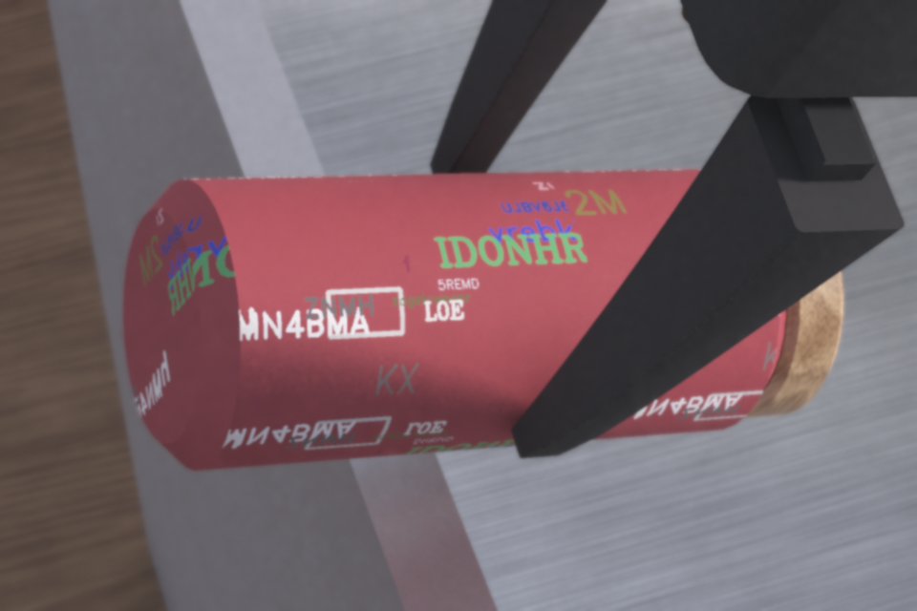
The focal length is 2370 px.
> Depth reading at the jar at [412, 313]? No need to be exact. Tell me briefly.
Its depth is about 48 centimeters.
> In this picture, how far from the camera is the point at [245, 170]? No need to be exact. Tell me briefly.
Maybe 62 centimeters.
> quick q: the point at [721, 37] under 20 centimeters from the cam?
No
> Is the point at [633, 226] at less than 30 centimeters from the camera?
No
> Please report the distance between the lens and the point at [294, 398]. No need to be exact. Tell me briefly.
47 centimeters from the camera.
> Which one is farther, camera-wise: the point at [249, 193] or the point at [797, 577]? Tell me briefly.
That's the point at [797, 577].
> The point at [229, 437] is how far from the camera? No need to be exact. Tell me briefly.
It's 47 centimeters away.
